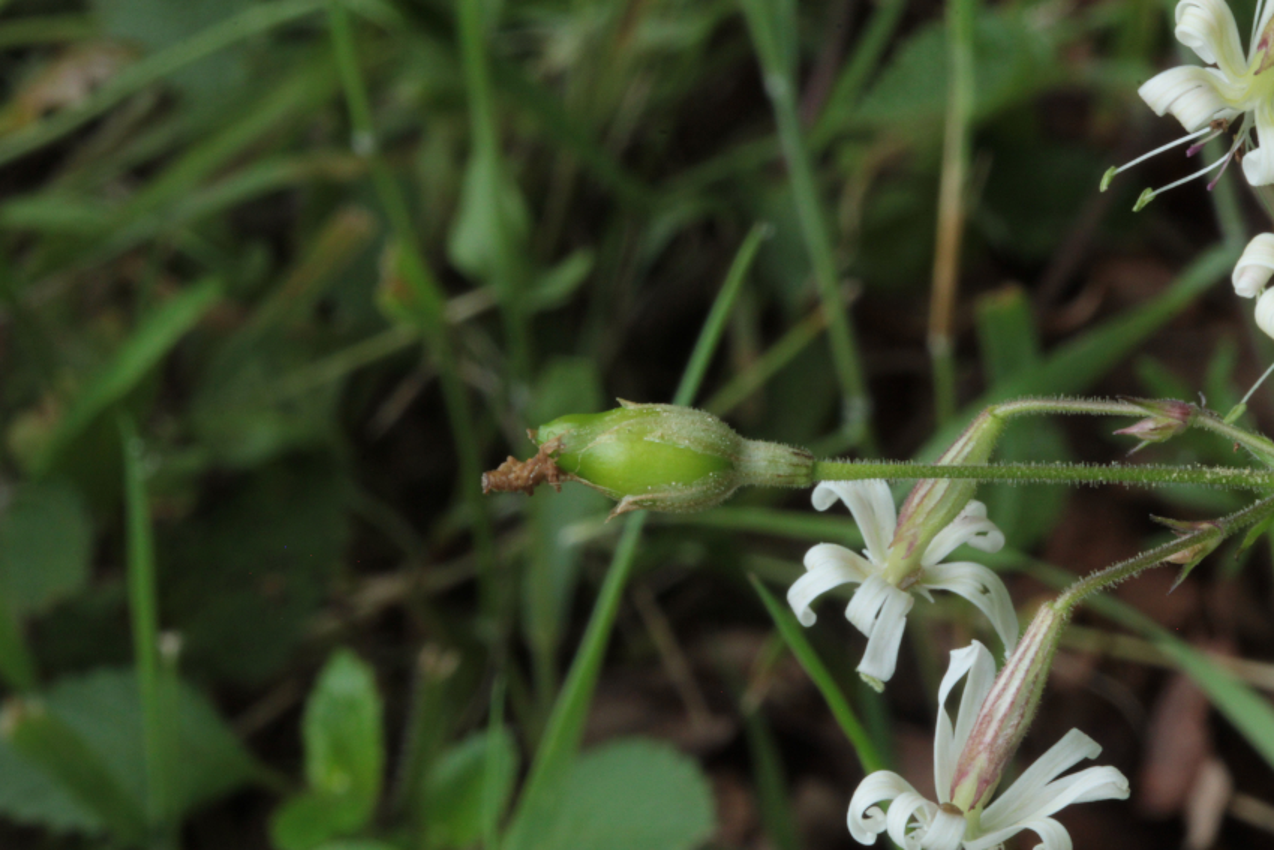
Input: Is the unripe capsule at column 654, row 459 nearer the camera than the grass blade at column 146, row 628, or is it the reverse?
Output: The unripe capsule
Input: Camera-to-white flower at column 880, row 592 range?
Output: 13.1 cm
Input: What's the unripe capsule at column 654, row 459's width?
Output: 0.7 cm
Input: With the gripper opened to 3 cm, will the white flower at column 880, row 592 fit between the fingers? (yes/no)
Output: Yes
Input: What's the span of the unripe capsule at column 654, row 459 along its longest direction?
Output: 2.4 cm
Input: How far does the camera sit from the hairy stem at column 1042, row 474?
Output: 12.7 cm
